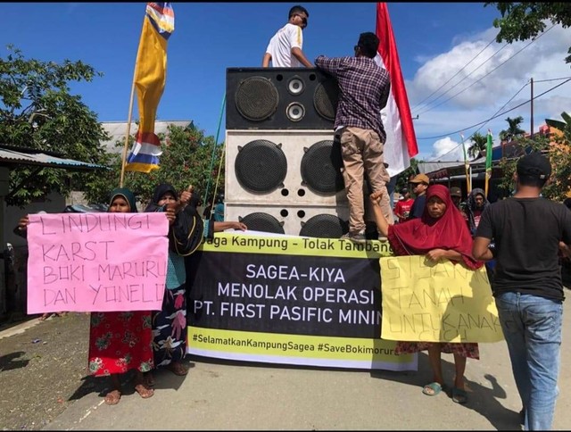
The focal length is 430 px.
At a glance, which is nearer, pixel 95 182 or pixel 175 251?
pixel 175 251

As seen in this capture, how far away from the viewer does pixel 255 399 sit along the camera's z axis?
309 cm

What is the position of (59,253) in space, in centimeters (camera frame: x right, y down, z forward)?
(-164, 27, 313)

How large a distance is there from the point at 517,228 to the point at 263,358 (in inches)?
87.5

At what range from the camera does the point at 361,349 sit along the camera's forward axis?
357 cm

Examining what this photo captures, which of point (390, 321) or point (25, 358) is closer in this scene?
point (390, 321)

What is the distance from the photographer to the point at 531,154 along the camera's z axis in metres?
2.68

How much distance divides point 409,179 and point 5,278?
6.47 meters

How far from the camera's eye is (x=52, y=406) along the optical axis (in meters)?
3.49

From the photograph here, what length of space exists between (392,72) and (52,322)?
6064 mm

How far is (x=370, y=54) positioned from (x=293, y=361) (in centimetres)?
286

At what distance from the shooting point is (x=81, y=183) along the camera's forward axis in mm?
10000

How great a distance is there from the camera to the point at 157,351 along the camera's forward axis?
11.0 ft

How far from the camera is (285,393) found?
3.20 metres

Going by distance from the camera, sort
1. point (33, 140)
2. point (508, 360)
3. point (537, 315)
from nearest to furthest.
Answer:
point (537, 315) → point (508, 360) → point (33, 140)

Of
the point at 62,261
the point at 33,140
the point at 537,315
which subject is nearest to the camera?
the point at 537,315

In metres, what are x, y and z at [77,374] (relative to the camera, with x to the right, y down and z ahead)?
(-1.98, 1.51, 4.11)

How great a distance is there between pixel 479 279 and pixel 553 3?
3.02m

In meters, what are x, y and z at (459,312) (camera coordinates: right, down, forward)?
(1.26, 0.70, 3.14)

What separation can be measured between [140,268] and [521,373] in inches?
106

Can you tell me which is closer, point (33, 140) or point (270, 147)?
point (270, 147)

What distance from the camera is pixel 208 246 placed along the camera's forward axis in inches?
148

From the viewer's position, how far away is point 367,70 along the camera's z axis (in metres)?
3.92
